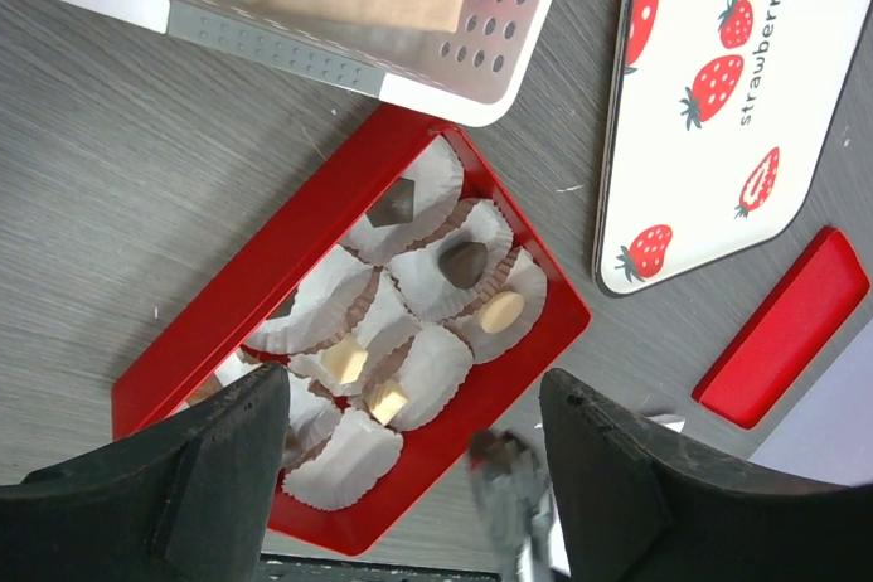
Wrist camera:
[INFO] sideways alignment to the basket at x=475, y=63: 28 mm right
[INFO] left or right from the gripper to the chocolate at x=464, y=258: right
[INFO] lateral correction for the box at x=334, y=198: 42 mm left
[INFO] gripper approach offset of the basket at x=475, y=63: 174 mm
